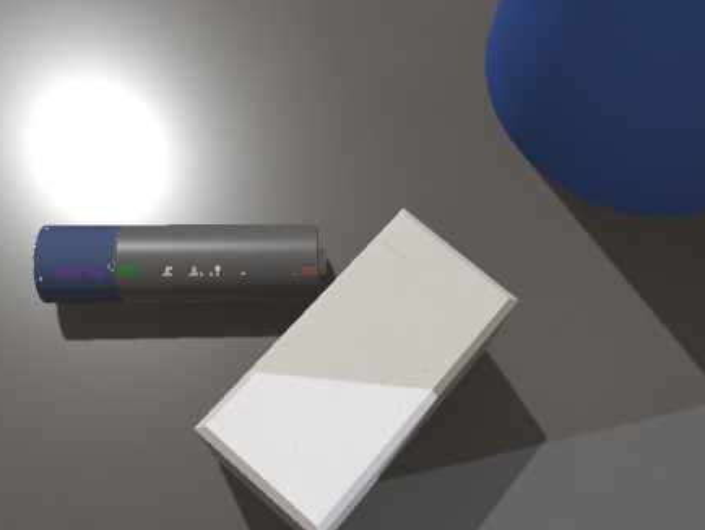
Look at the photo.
> Estimate the distance that separates the block at [356, 377] and the battery at [177, 262]. In cm, please. No need to be exact. Just the number.
4
> Does the spot at pixel [78, 308] appear deeper in the image than the block at [356, 377]? Write 1 for yes and 0 for no.
1
> How far away from the viewer does the battery at [177, 262] sit (cm)? No need to be exact. Just the number.
15
